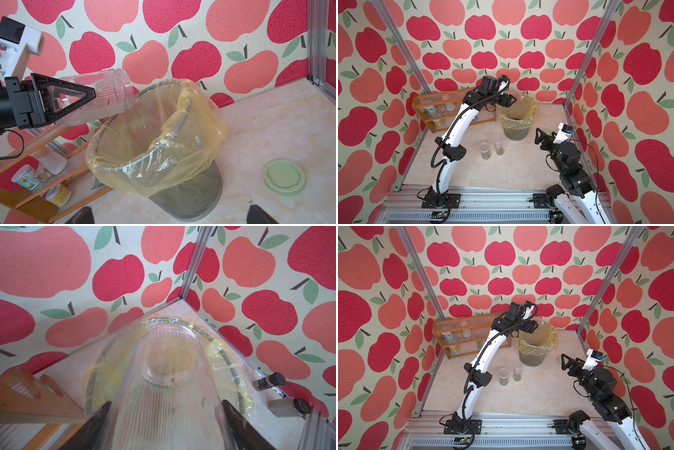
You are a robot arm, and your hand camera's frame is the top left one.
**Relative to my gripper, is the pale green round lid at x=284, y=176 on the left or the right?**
Right.

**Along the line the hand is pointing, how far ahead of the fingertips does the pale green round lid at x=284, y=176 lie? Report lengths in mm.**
223 mm.

